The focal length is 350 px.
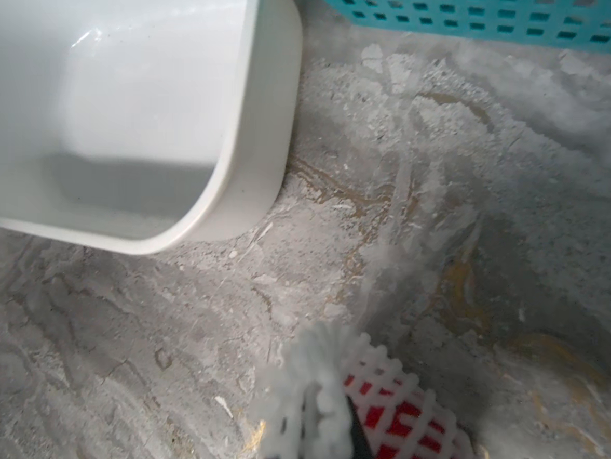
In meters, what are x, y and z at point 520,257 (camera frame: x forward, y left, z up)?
(0.143, -0.092, -0.011)

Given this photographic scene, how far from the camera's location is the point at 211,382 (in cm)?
20.6

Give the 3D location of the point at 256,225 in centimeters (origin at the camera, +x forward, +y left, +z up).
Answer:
(20.4, 2.8, 0.2)

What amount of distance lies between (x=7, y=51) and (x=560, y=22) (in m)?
0.35

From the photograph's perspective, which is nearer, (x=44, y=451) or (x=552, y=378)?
(x=552, y=378)

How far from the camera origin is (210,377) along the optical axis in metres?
0.21

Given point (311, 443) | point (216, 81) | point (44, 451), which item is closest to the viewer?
point (311, 443)

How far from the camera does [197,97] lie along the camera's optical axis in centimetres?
23.1

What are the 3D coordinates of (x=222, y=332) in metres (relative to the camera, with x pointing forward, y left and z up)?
(0.206, 0.047, -0.055)

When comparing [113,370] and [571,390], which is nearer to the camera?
[571,390]

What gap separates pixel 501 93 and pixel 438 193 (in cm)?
5.0

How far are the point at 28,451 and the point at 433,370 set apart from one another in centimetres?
29.7

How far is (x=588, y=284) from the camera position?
0.13m

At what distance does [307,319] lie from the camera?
18.4 centimetres

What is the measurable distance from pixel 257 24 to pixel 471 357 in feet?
0.52

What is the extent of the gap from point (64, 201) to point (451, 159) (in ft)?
0.92

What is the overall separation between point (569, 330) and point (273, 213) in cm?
14.6

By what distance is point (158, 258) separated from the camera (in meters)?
0.23

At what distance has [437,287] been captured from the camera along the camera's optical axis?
0.514ft

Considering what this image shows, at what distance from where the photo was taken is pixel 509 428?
0.14m

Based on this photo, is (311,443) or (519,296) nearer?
(311,443)

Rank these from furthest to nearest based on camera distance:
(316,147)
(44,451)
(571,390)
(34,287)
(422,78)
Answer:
1. (34,287)
2. (44,451)
3. (316,147)
4. (422,78)
5. (571,390)

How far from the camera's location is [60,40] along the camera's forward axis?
290 mm
